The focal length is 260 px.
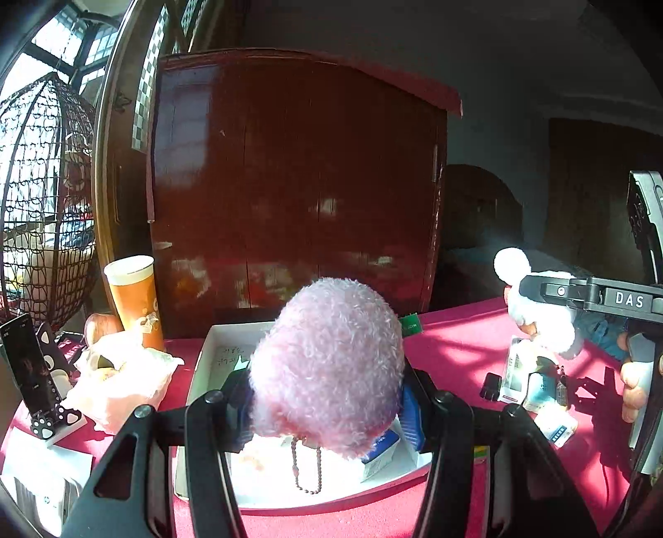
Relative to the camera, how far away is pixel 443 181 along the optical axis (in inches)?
17.90

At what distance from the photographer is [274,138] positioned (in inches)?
13.88

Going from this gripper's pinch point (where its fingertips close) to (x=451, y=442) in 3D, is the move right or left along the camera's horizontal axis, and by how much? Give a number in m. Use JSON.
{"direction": "right", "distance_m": 0.035}

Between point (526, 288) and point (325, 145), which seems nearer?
point (526, 288)

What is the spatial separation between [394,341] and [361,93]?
435 mm

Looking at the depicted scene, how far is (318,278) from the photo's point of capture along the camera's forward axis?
1.500ft

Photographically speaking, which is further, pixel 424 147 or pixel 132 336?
pixel 424 147

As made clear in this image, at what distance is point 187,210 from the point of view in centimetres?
35.4

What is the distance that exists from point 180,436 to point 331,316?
7.0cm

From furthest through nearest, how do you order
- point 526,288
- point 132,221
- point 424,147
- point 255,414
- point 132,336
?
point 424,147 > point 132,221 > point 132,336 > point 526,288 > point 255,414

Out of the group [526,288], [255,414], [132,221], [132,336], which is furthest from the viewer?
[132,221]

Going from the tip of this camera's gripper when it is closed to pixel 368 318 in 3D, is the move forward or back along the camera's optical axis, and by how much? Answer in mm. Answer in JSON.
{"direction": "back", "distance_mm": 37}

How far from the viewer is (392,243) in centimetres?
47.4

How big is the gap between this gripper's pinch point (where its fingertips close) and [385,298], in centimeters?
39.9

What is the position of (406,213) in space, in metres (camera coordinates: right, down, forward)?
(0.148, -0.127, 0.461)

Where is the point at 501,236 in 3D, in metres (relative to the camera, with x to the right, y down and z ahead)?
(1.799, -0.450, 2.196)

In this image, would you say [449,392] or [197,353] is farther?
[197,353]

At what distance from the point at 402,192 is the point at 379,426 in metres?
0.443

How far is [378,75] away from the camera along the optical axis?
33.3 cm

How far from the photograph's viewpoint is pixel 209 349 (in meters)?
0.365

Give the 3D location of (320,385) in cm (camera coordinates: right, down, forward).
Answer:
(-0.3, 3.4, 7.7)

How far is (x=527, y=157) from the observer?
216.8cm

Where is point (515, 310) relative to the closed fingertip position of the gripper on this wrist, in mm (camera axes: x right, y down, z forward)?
(137, -12, 20)

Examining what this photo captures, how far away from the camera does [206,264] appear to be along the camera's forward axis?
39.3cm

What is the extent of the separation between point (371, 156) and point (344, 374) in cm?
41.3

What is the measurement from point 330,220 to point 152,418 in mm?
399

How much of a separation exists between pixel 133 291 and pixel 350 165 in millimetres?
398
